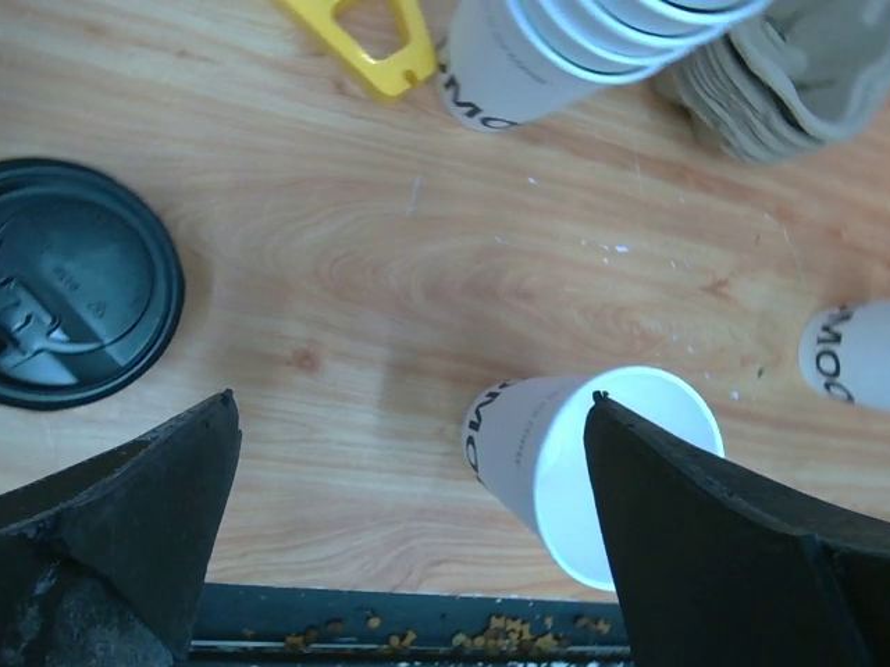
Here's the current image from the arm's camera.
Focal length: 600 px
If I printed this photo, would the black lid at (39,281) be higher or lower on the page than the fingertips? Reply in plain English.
In the photo, the black lid at (39,281) appears higher than the fingertips.
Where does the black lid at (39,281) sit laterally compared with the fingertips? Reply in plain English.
5.6 in to the left, approximately.
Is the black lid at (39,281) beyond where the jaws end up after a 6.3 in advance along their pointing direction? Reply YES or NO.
NO.
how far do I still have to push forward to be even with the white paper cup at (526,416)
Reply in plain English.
2.0 in ahead.
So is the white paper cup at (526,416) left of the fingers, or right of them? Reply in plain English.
Pretty sure it's right.
